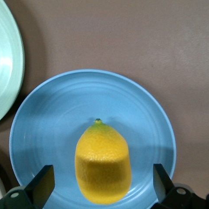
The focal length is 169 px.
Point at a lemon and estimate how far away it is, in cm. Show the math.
Position in the image: (102, 164)
Edges: (75, 164), (129, 158)
Apparent span = sqrt((129 - 75)^2 + (164 - 158)^2) = 54 px
Actual span ≈ 5.5 cm
Distance = focal length * actual span / apparent span = 169 * 5.5 / 54 = 17.2 cm
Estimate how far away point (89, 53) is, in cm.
20.5
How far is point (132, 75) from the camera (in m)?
0.206
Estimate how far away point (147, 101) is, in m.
0.188
